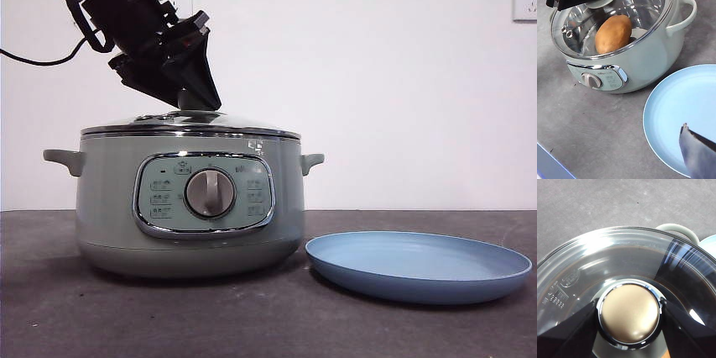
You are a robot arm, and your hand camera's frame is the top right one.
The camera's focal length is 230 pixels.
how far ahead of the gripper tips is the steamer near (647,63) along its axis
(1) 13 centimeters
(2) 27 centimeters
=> 2
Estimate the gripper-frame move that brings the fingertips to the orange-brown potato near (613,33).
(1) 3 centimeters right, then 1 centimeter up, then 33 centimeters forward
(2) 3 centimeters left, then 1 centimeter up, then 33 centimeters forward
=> 1
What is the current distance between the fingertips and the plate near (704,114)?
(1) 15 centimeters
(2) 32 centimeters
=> 2
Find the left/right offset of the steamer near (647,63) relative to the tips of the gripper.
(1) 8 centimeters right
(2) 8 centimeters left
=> 1
